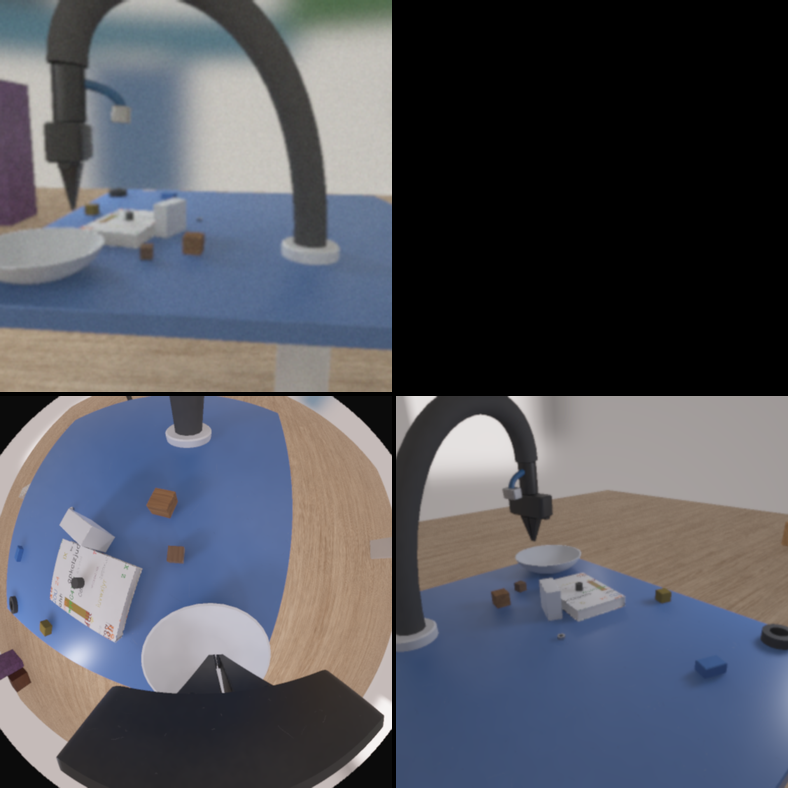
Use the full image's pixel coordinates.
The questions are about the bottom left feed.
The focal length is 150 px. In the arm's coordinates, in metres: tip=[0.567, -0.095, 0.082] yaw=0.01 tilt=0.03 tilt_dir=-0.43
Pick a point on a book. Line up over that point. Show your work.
Book: at (97, 588)
Where the gripper would land: (208, 626)
Offset right in the picture ≈ -0.159 m
Offset up in the picture ≈ 0.061 m
Picture right, in the arm's axes = (cos(yaw), sin(yaw)) = (cos(0.01), sin(0.01)) = (1.000, 0.010)
Picture up, in the arm's axes = (-sin(yaw), cos(yaw)) = (-0.010, 1.000)
Move = offset right · picture right + offset up · picture up = -0.159 · (1.000, 0.010) + 0.061 · (-0.010, 1.000) = (-0.160, 0.059) m
New position = tip + move = (0.567, -0.095) + (-0.160, 0.059) = (0.407, -0.036) m
Length of the move = √((-0.160)² + 0.059²) = 0.171 m
Already lined up (within 0.02 m)? 0.171 ≥ 0.02, so no
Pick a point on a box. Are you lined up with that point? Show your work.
Box: at (86, 531)
Where the gripper would land: (208, 626)
Offset right in the picture ≈ -0.151 m
Offset up in the picture ≈ 0.136 m
Picture right, in the arm's axes = (cos(yaw), sin(yaw)) = (cos(0.01), sin(0.01)) = (1.000, 0.010)
Picture up, in the arm's axes = (-sin(yaw), cos(yaw)) = (-0.010, 1.000)
Move = offset right · picture right + offset up · picture up = -0.151 · (1.000, 0.010) + 0.136 · (-0.010, 1.000) = (-0.152, 0.134) m
New position = tip + move = (0.567, -0.095) + (-0.152, 0.134) = (0.415, 0.039) m
Length of the move = √((-0.152)² + 0.134²) = 0.203 m
Lined up (within 0.02 m)? 0.203 ≥ 0.02, so no
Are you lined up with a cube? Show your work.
Cube: at (176, 554)
Where the gripper would land: (208, 626)
Offset right in the picture ≈ -0.040 m
Offset up in the picture ≈ 0.100 m
Picture right, in the arm's axes = (cos(yaw), sin(yaw)) = (cos(0.01), sin(0.01)) = (1.000, 0.010)
Picture up, in the arm's axes = (-sin(yaw), cos(yaw)) = (-0.010, 1.000)
Move = offset right · picture right + offset up · picture up = -0.040 · (1.000, 0.010) + 0.100 · (-0.010, 1.000) = (-0.041, 0.100) m
New position = tip + move = (0.567, -0.095) + (-0.041, 0.100) = (0.526, 0.005) m
Length of the move = √((-0.041)² + 0.100²) = 0.108 m
Lined up (within 0.02 m)? 0.108 ≥ 0.02, so no
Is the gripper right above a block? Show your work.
Block: at (162, 502)
Where the gripper would land: (208, 626)
Offset right in the picture ≈ -0.056 m
Offset up in the picture ≈ 0.172 m
Picture right, in the arm's axes = (cos(yaw), sin(yaw)) = (cos(0.01), sin(0.01)) = (1.000, 0.010)
Picture up, in the arm's axes = (-sin(yaw), cos(yaw)) = (-0.010, 1.000)
Move = offset right · picture right + offset up · picture up = -0.056 · (1.000, 0.010) + 0.172 · (-0.010, 1.000) = (-0.058, 0.171) m
New position = tip + move = (0.567, -0.095) + (-0.058, 0.171) = (0.509, 0.076) m
Length of the move = √((-0.058)² + 0.171²) = 0.181 m
Lined up (within 0.02 m)? 0.181 ≥ 0.02, so no
